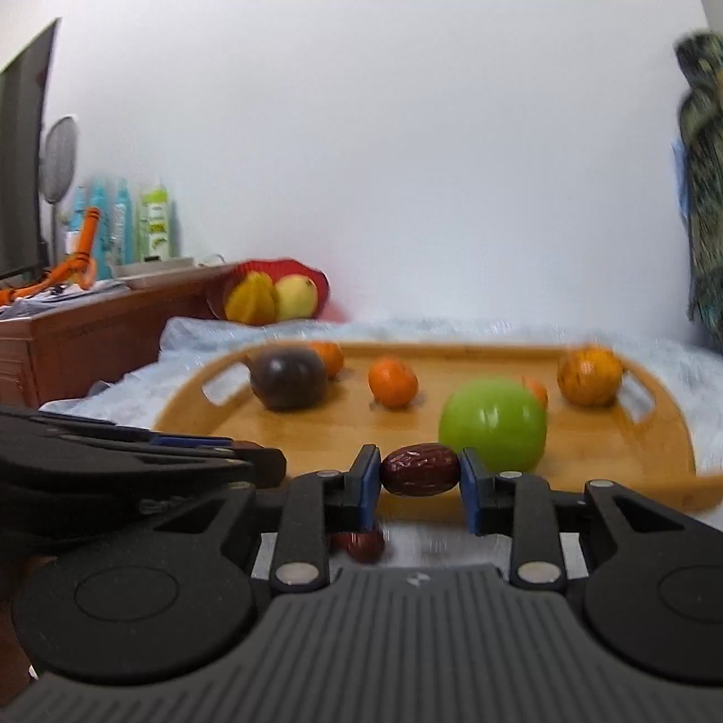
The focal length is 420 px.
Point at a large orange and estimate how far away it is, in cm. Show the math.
Pixel: (392, 380)
Opposite edges: (373, 363), (410, 401)
Size in pixels = √((410 − 373)² + (401 − 363)²) = 53 px
Actual size ≈ 4.0 cm
Distance from the camera = focal length × actual size / size in pixels = 420 × 4.0 / 53 = 31.7 cm
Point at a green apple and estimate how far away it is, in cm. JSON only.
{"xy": [497, 417], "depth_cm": 19.3}
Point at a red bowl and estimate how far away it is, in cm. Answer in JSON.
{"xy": [219, 302], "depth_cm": 63.8}
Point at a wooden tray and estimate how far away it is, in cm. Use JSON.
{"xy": [648, 455], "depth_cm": 22.4}
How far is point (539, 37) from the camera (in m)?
0.603
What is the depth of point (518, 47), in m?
0.617
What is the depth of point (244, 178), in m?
0.765
